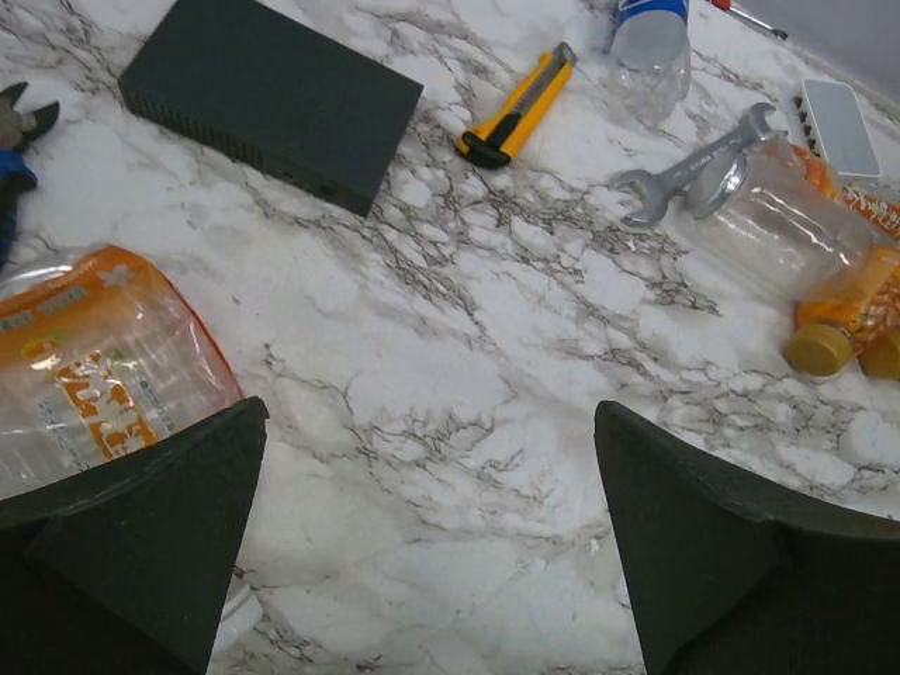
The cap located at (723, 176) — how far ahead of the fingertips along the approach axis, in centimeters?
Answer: Still 26.7 cm.
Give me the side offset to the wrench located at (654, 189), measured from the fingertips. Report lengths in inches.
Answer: 6.5 in to the right, roughly.
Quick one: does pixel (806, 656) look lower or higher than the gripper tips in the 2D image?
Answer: Pixel (806, 656) is lower in the 2D image.
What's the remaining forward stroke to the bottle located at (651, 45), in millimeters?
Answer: Looks like 371 mm.
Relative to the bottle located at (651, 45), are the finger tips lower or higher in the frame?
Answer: The finger tips are lower in the frame.
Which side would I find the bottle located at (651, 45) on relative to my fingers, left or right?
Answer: Right, no doubt.
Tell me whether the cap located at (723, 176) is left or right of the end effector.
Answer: Right, no doubt.
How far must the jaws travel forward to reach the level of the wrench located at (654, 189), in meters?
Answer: Something like 0.294 m.
